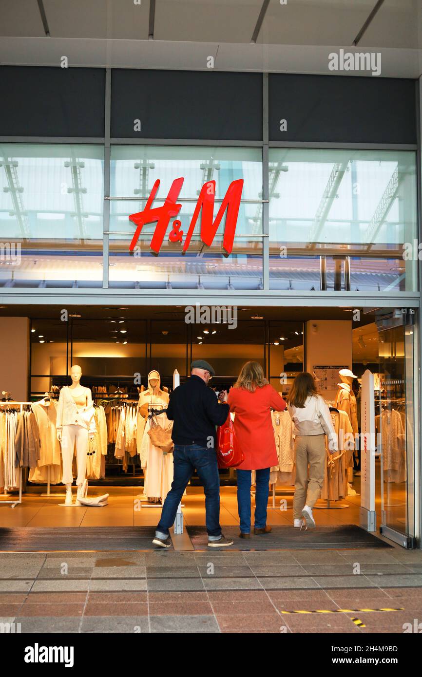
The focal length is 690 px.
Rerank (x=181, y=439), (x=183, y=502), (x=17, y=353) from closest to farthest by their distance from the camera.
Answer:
(x=181, y=439), (x=183, y=502), (x=17, y=353)

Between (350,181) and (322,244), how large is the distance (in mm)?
746

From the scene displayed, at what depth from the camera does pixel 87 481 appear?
1084 cm

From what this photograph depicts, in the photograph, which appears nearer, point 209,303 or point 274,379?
point 209,303

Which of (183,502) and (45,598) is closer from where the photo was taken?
(45,598)

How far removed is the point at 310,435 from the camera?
7426 millimetres

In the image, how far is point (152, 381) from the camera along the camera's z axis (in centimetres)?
951

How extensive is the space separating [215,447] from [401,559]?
78.3 inches

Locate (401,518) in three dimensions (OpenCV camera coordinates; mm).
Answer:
(1932, 1828, 6996)

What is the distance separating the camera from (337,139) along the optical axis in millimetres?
7262

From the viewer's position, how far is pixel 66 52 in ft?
22.8

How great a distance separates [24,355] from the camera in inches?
451

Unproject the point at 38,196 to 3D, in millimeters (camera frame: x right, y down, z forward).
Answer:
(-1739, -1439, 6957)

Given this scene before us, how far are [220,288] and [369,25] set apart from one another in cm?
293

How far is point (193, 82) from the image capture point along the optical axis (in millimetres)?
7188

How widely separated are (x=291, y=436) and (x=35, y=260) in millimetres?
4035

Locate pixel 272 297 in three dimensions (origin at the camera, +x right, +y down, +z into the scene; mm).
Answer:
(630, -416, 7043)

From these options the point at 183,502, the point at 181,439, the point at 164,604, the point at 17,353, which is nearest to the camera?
the point at 164,604

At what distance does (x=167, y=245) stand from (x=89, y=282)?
875 millimetres

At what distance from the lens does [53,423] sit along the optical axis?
10047mm

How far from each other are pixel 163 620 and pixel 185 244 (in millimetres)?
3773

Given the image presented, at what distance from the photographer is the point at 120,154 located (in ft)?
23.2

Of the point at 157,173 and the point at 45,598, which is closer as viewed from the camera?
the point at 45,598
